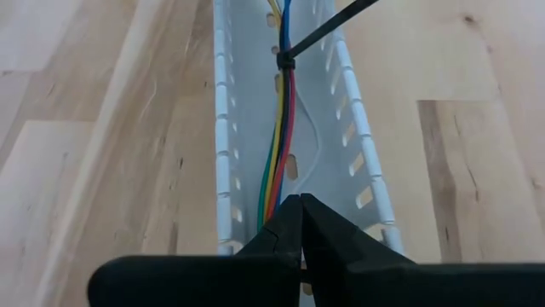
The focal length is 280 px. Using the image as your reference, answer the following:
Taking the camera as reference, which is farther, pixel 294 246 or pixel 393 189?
pixel 393 189

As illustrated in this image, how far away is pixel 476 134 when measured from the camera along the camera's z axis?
123mm

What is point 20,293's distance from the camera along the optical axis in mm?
114

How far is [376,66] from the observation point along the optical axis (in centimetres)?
13.8

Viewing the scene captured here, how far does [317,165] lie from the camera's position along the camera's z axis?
0.132m

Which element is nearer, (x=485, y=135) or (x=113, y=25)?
(x=485, y=135)

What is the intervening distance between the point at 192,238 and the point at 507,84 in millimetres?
161

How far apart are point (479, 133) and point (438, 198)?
3.8 cm

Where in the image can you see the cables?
(281,128)

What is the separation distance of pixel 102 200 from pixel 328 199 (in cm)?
10.2

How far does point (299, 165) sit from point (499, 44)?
119 millimetres

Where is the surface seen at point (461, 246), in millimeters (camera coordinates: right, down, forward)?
(73, 36, 107)

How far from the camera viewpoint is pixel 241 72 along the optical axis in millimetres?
152

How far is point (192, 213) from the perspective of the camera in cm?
11.9

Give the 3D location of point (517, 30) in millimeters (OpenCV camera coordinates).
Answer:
(125, -64, 141)

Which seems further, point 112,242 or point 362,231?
point 112,242

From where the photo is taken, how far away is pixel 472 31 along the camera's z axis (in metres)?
0.142

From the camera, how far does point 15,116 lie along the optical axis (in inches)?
5.59

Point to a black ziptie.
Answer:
(315, 34)
